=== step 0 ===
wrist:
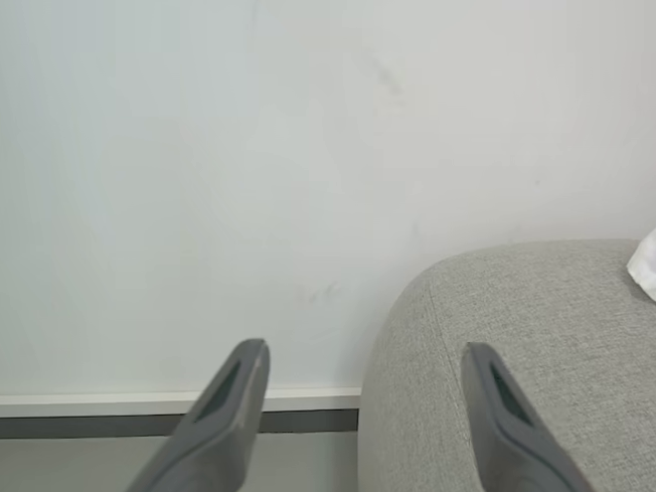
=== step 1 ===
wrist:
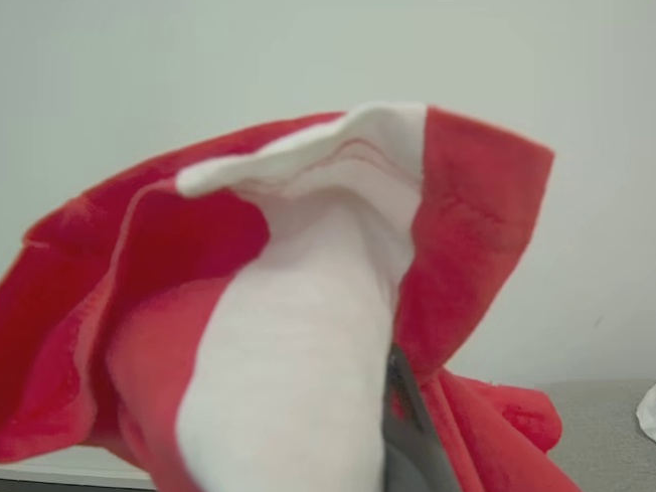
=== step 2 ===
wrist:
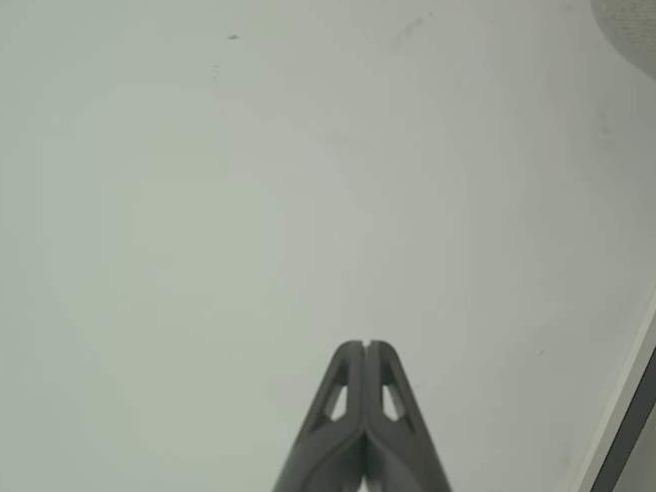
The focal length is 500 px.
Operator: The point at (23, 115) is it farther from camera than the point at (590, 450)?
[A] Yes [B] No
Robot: [B] No
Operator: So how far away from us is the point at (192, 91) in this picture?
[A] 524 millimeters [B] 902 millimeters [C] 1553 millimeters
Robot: [A] 524 millimeters
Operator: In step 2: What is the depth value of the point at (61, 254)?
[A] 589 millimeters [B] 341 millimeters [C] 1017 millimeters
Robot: [A] 589 millimeters
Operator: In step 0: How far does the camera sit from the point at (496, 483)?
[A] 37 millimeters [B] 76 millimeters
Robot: [B] 76 millimeters
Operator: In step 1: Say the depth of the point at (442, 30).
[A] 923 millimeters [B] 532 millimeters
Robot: [B] 532 millimeters
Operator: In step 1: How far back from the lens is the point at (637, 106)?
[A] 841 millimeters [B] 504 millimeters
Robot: [B] 504 millimeters
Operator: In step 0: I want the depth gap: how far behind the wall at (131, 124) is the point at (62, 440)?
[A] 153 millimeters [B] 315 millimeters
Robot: [A] 153 millimeters
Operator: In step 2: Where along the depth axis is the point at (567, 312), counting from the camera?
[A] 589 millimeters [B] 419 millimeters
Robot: [A] 589 millimeters
